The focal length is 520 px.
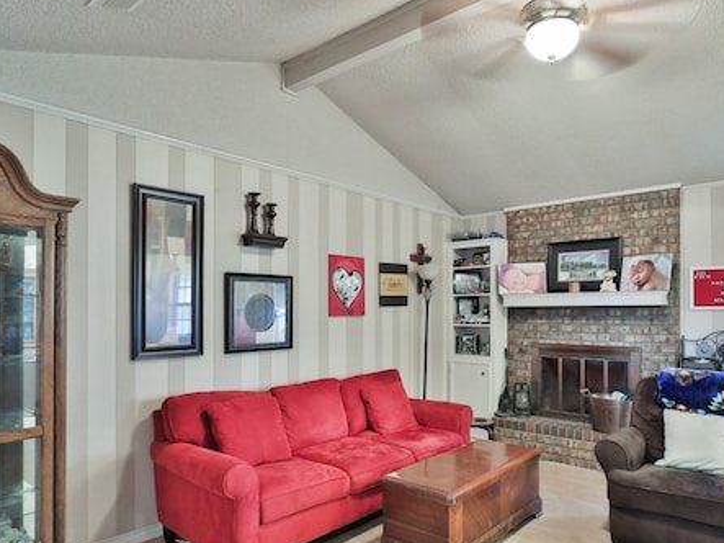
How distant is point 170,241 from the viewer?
3.45 metres

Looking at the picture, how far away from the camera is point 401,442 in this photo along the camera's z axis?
3.67 meters

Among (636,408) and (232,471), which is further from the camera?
(636,408)

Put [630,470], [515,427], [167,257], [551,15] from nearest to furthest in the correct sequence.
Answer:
[551,15], [630,470], [167,257], [515,427]

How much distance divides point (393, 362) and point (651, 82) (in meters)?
3.14

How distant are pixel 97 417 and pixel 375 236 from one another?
8.91ft

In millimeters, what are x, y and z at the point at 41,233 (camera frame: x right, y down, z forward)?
(-1504, -175, 2625)

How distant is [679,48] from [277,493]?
3.40 m

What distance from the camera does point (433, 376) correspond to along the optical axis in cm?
543

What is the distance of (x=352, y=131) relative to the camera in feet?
15.5

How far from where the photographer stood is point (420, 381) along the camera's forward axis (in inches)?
210

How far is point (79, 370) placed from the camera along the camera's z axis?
3059 millimetres

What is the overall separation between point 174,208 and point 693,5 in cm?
320

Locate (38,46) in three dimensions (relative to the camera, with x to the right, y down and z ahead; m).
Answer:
(-1.66, -1.16, 2.92)

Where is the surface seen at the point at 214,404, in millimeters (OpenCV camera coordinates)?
(-875, 807, 3201)

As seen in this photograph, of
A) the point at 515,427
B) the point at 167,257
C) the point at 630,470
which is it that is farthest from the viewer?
the point at 515,427

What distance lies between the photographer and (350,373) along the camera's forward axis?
460cm

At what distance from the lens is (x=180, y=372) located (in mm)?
3459

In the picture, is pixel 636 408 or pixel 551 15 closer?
pixel 551 15

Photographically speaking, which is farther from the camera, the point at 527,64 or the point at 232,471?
the point at 527,64

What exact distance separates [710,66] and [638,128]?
0.75 m

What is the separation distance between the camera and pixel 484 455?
10.8ft

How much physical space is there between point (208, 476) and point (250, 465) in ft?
0.97
